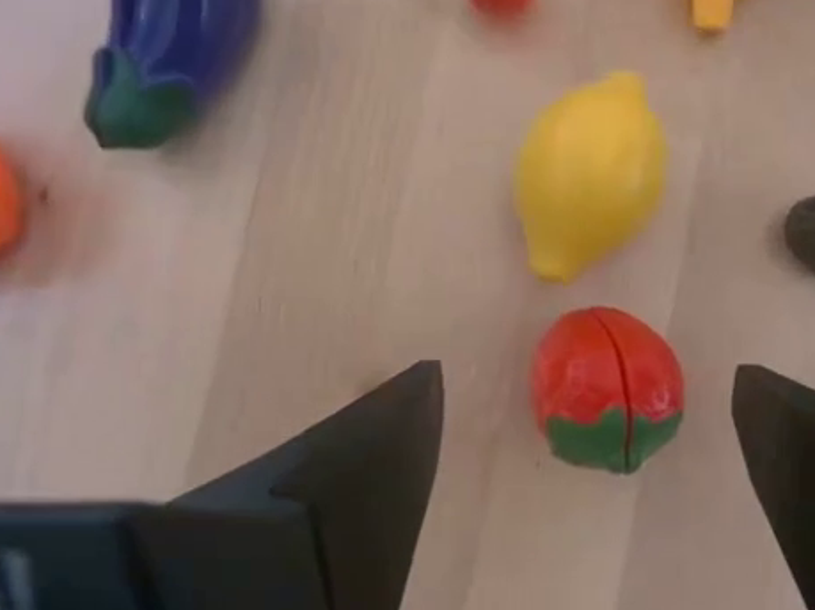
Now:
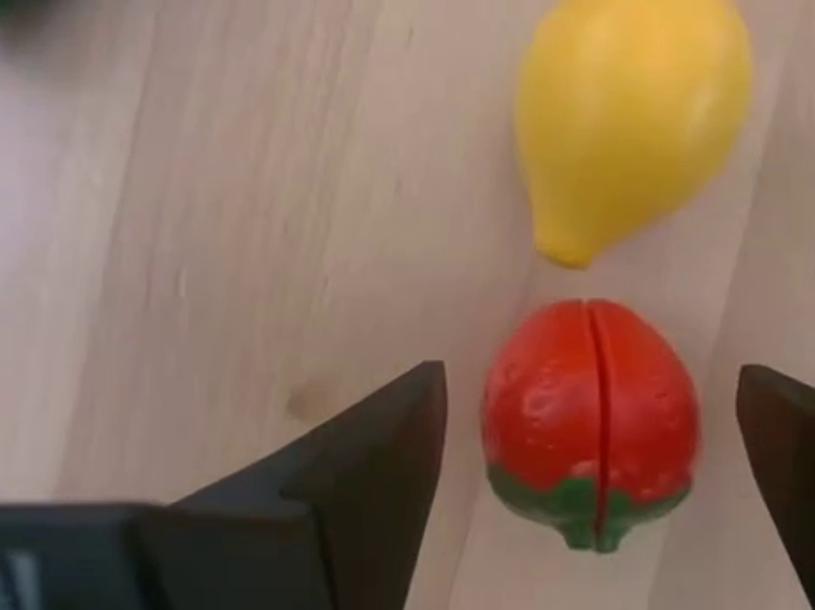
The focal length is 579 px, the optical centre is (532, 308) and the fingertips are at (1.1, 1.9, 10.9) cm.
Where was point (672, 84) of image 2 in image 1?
[614, 162]
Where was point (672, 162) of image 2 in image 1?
[618, 210]
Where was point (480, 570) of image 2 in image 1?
[503, 504]
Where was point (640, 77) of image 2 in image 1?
[593, 158]
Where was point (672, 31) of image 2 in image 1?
[611, 129]
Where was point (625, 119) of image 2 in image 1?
[586, 185]
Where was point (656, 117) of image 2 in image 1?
[605, 183]
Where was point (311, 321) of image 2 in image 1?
[375, 329]
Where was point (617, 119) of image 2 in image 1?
[582, 185]
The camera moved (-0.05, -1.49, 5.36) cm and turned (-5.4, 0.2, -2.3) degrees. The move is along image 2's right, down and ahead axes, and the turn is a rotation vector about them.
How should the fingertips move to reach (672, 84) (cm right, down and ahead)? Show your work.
Match in image 1: (614, 162)
Lens distortion: small
Without the rotation = (614, 162) rotated by (5.4, -0.2, 2.3) degrees = (621, 106)
Parallax in x = 621 - 672 = -51 px
Pixels from centre = 621 - 532 = 89 px
Depth = (focal length * move right - pixels from centre * move ahead) / parallax = (579 * (-0.05) - 89 * 5.36) / (-51) = (-28.95 - 477.04) / (-51) = -505.99 / (-51) = 9.9 cm
Right of the camera = (x - centre x) * depth / focal length = (672 - 532) * 9.9 / 579 = 2.4 cm
Down from the camera = (y - centre y) * depth / focal length = (84 - 308) * 9.9 / 579 = -3.8 cm
Offset = (right, down, depth) - fingertips = (2.4, -3.8, 9.9) - (1.1, 1.9, 10.9) = (1.3, -5.7, -1.0) cm
Between the fingers? no
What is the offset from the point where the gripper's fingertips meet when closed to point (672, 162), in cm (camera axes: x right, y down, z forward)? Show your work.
Match in image 1: (618, 210)
Lens distortion: small
Without the rotation = (618, 210) rotated by (5.4, -0.2, 2.3) degrees = (623, 156)
Parallax in x = 623 - 672 = -49 px
Pixels from centre = 623 - 532 = 91 px
Depth = (focal length * move right - pixels from centre * move ahead) / parallax = (579 * (-0.05) - 91 * 5.36) / (-49) = (-28.95 - 487.76) / (-49) = -516.71 / (-49) = 10.5 cm
Right of the camera = (x - centre x) * depth / focal length = (672 - 532) * 10.5 / 579 = 2.5 cm
Down from the camera = (y - centre y) * depth / focal length = (162 - 308) * 10.5 / 579 = -2.6 cm
Offset = (right, down, depth) - fingertips = (2.5, -2.6, 10.5) - (1.1, 1.9, 10.9) = (1.4, -4.5, -0.4) cm
Between the fingers? no
